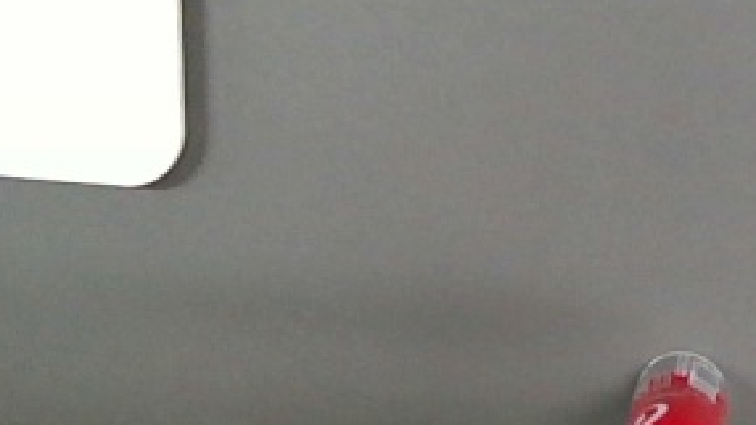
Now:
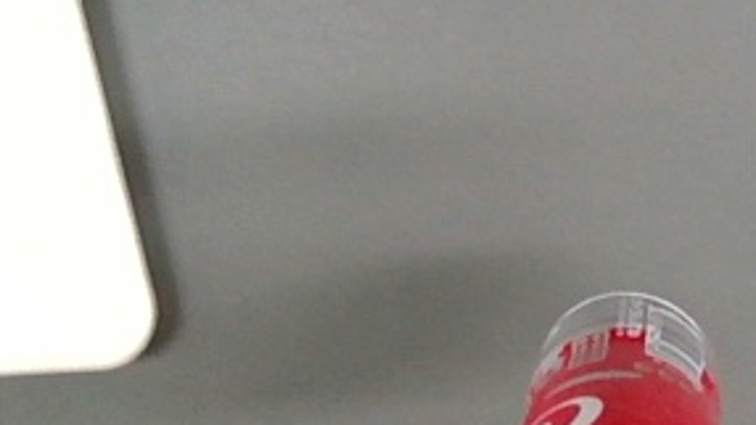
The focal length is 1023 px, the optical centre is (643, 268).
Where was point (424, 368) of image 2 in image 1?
[409, 231]
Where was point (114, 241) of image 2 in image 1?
[162, 73]
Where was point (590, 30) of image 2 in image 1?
out of view
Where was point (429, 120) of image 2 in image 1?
[450, 3]
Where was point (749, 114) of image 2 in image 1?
[726, 35]
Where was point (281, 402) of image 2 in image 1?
[277, 245]
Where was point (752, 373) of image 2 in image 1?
[702, 278]
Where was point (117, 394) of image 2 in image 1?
[135, 217]
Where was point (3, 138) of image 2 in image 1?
out of view
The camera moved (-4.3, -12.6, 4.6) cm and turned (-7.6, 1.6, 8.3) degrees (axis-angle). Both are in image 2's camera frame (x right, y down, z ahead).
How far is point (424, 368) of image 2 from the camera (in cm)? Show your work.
Match in image 1: (409, 231)
Lens distortion: small
With the camera's turn undone = (409, 231) rotated by (7.6, -1.6, -8.3) degrees = (363, 131)
Shift in y = 131 − 368 = -237 px
Pixels from centre = 131 − 268 = -137 px
Depth = (focal length × move down − pixels from centre × move ahead) ÷ shift = (1023 × (-12.6) − (-137) × 4.6) ÷ (-237) = (-12889.8 − (-630.2)) ÷ (-237) = -12259.6 ÷ (-237) = 51.7 cm
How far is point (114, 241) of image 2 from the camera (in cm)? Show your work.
Match in image 1: (162, 73)
Lens distortion: small
With the camera's turn undone = (162, 73) rotated by (7.6, -1.6, -8.3) degrees = (77, 3)
Shift in y = 3 − 241 = -238 px
Pixels from centre = 3 − 268 = -265 px
Depth = (focal length × move down − pixels from centre × move ahead) ÷ shift = (1023 × (-12.6) − (-265) × 4.6) ÷ (-238) = (-12889.8 − (-1219)) ÷ (-238) = -11670.8 ÷ (-238) = 49.0 cm
